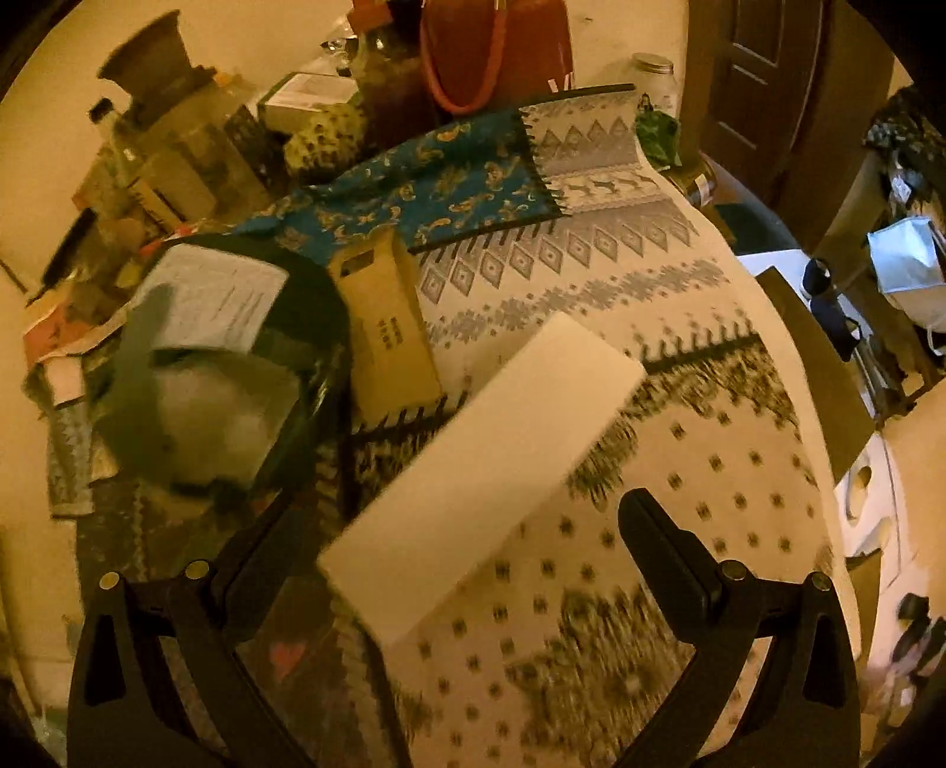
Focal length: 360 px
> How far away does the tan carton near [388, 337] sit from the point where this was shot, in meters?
Around 0.161 meters.
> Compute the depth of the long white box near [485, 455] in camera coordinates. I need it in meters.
The long white box near [485, 455] sits about 0.144 meters away.
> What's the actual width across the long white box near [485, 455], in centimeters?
It's about 4.9 centimeters across.
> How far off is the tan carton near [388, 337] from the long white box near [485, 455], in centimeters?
Roughly 6.8 centimeters in a straight line.
